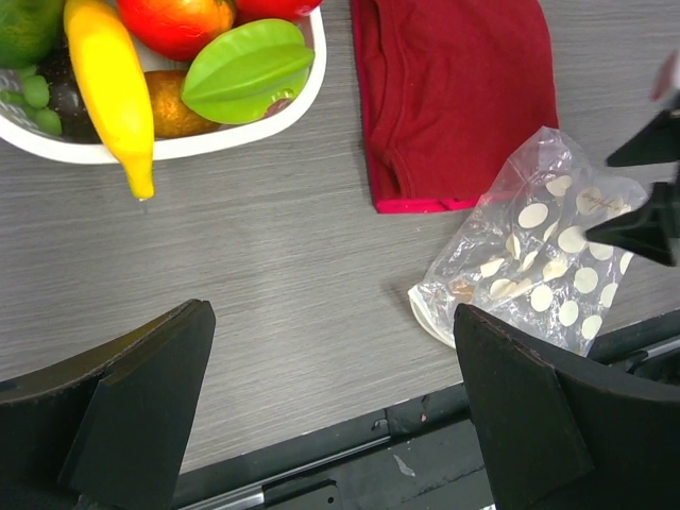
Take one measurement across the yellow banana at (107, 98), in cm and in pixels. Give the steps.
True size ~ 3.5 cm
Opposite edges: (86, 106), (146, 85)
Size in pixels = sqrt((146 - 86)**2 + (106 - 85)**2) = 64 px
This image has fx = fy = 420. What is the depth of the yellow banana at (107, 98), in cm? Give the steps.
Distance from the camera = focal length * true size / size in pixels = 420 * 3.5 / 64 = 23.0 cm
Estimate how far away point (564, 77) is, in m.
0.505
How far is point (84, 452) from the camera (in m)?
0.073
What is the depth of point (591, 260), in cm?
45.8
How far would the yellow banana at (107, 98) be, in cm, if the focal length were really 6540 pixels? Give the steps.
Distance from the camera = focal length * true size / size in pixels = 6540 * 3.5 / 64 = 357.7 cm
